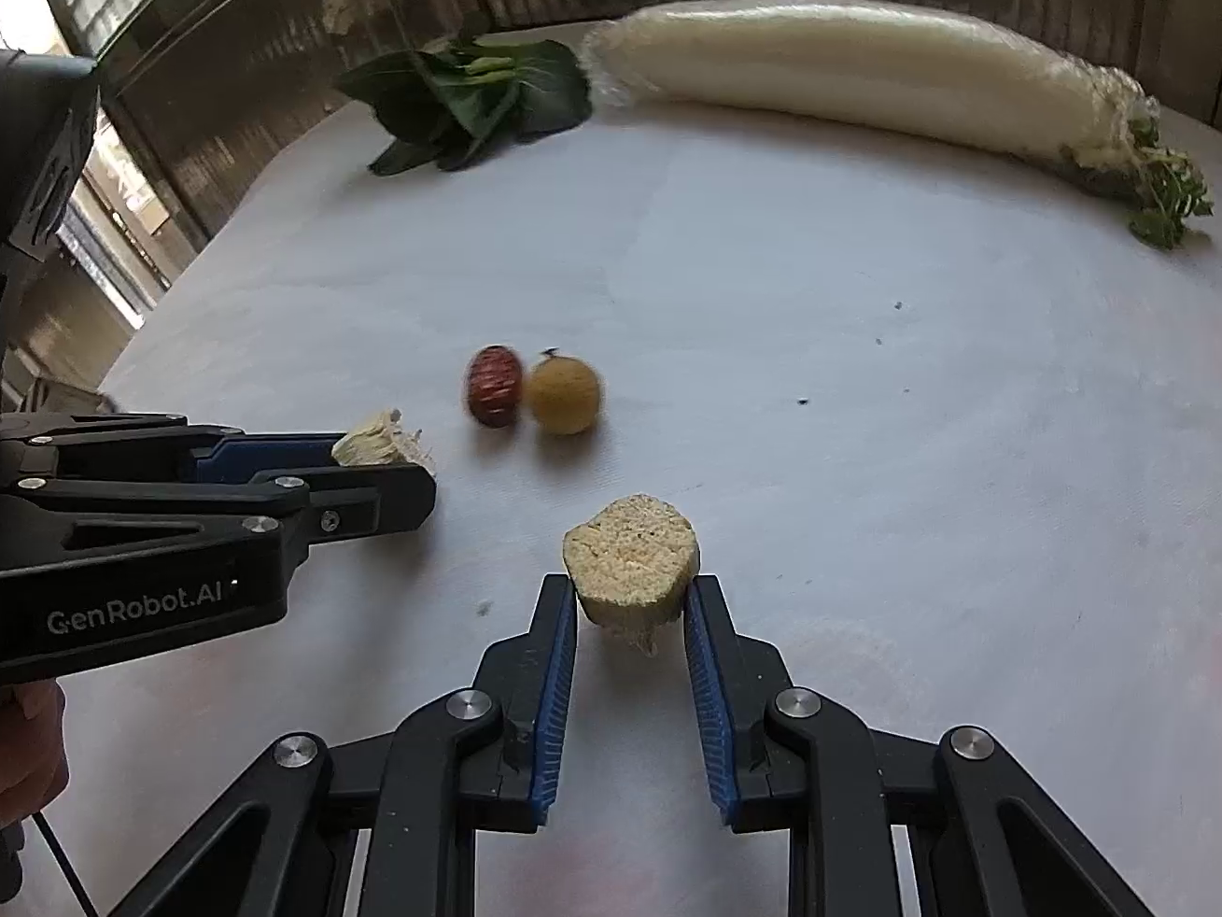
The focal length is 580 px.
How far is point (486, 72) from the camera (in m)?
0.320
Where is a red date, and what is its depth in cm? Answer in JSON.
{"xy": [492, 386], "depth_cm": 17.5}
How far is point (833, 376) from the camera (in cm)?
16.6
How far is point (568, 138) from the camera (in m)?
0.291
